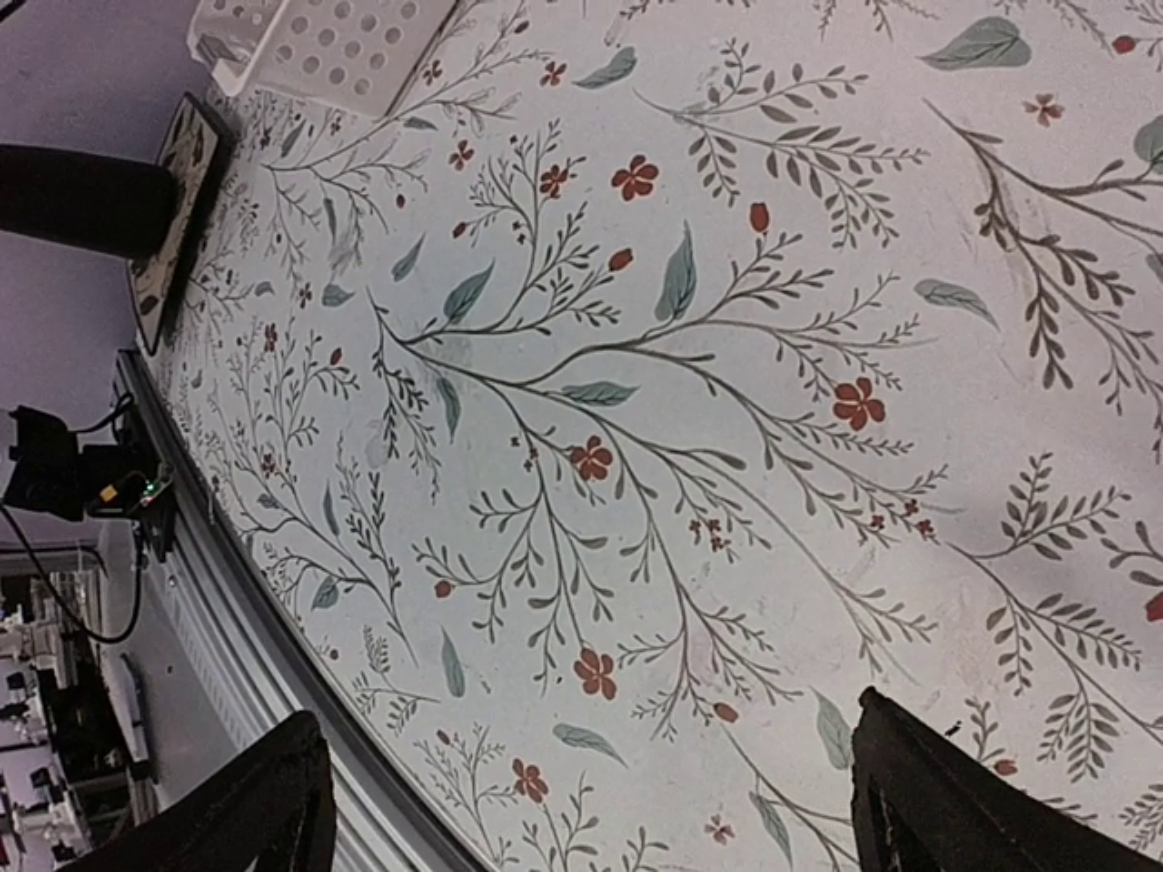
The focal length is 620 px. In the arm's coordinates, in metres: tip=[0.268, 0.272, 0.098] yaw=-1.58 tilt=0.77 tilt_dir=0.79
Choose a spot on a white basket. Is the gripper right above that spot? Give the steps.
White basket: at (337, 53)
Going straight down, the gripper lands at: (770, 625)
Error right in the picture ≈ -0.162 m
Error up in the picture ≈ 0.240 m
Picture right, in the arm's axes = (cos(yaw), sin(yaw)) = (cos(-1.58), sin(-1.58)) = (-0.009, -1.000)
Picture up, in the arm's axes = (-sin(yaw), cos(yaw)) = (1.000, -0.009)
Move = error right × picture right + error up × picture up = -0.162 × (-0.009, -1.000) + 0.240 × (1.000, -0.009) = (0.241, 0.160) m
Target = tip + move = (0.268, 0.272) + (0.241, 0.160) = (0.509, 0.432) m
Length of the move = √(0.241² + 0.160²) = 0.289 m
Lined up (within 0.02 m)? 0.289 ≥ 0.02, so no
